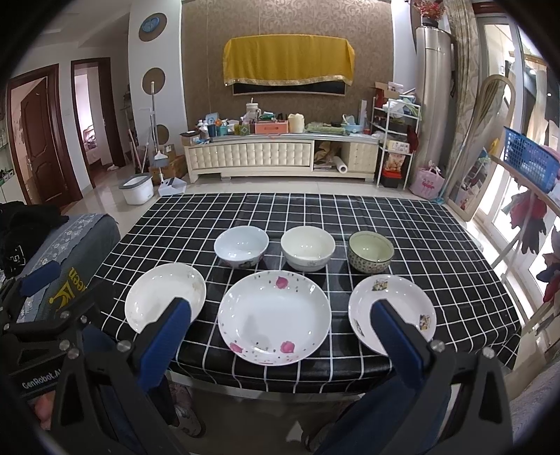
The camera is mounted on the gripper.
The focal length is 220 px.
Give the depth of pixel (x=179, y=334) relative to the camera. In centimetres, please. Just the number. 9
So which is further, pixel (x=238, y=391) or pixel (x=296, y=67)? pixel (x=296, y=67)
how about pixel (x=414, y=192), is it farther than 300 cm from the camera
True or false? False.
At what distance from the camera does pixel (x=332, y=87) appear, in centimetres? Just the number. 156
